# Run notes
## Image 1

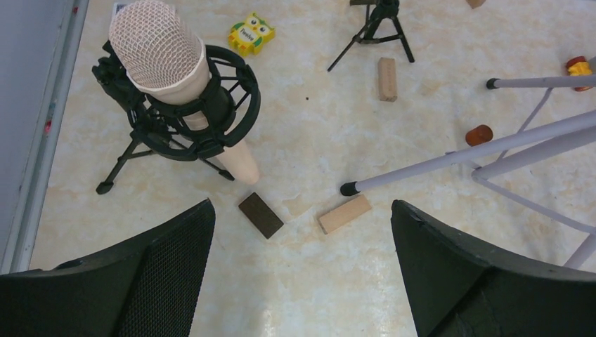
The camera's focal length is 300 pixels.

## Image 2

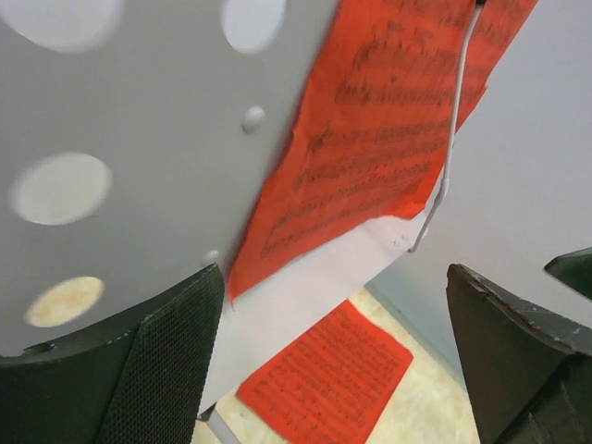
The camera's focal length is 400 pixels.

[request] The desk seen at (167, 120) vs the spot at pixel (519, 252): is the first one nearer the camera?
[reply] yes
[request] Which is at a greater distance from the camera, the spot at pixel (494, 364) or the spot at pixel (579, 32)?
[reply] the spot at pixel (579, 32)
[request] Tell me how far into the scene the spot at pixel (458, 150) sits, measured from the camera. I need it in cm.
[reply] 68.9 centimetres
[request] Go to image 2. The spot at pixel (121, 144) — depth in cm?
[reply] 9.1 centimetres
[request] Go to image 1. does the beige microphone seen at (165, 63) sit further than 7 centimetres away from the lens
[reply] yes
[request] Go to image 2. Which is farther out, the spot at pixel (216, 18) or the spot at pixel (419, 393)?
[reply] the spot at pixel (419, 393)
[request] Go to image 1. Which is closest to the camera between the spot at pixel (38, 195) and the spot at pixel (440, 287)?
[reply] the spot at pixel (440, 287)
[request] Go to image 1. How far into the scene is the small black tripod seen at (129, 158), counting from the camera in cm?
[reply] 39.1 centimetres
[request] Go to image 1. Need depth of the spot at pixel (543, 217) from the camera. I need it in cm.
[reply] 48.5 centimetres
